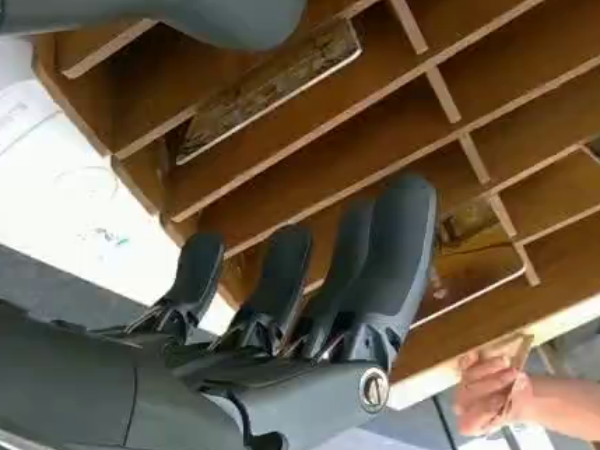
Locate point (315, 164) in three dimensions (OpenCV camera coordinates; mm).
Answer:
(6, -22, 219)

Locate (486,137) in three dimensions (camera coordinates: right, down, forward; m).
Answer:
(0.065, -0.031, 0.212)

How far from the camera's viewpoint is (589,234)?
231mm

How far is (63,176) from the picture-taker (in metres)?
0.27

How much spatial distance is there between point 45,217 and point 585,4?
0.25 m

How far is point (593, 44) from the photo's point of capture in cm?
18.8

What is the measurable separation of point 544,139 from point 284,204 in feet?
0.30

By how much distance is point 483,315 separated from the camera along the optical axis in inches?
9.52

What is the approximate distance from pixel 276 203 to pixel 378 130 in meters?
0.04

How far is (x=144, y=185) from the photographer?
0.667 feet

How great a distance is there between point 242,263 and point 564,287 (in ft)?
0.41

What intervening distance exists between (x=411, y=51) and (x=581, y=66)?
2.09 inches

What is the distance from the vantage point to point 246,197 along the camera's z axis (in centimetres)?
22.7

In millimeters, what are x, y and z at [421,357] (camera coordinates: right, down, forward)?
(51, 55, 249)

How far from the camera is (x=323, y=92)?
0.650ft

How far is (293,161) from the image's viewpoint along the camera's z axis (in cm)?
22.5

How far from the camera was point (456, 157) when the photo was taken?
21.7cm

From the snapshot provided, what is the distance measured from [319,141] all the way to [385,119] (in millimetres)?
26
